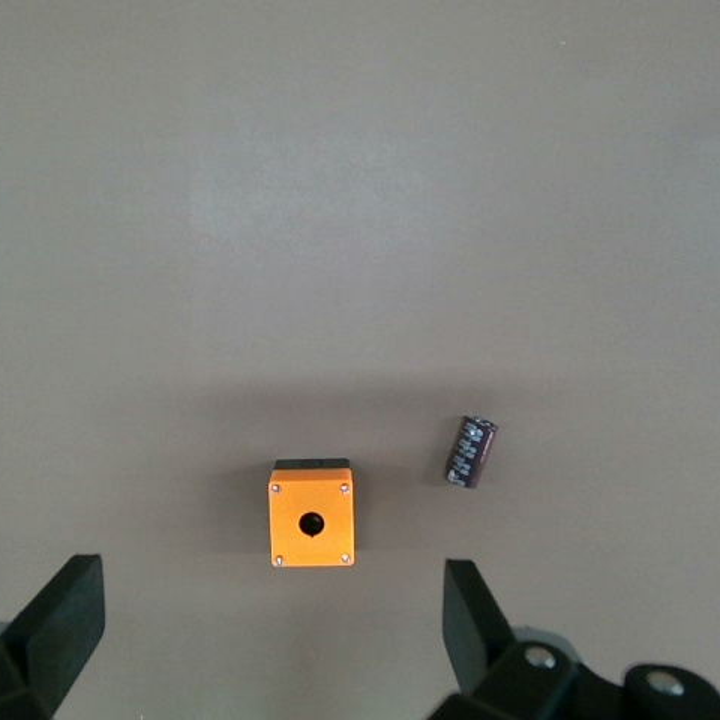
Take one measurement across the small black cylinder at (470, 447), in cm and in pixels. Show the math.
Actual span ≈ 6.5 cm
Opposite edges: (457, 485), (481, 419)
Span in the image = √((481 - 457)² + (485 - 419)²) = 70 px
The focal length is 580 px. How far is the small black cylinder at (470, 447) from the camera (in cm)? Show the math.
Depth = focal length · actual span / span in the image = 580 · 6.5 / 70 = 53.9 cm
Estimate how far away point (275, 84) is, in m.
0.504
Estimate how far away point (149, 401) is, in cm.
55.1
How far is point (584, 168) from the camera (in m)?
0.512
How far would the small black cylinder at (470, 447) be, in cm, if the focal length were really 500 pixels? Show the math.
Depth = focal length · actual span / span in the image = 500 · 6.5 / 70 = 46.4 cm
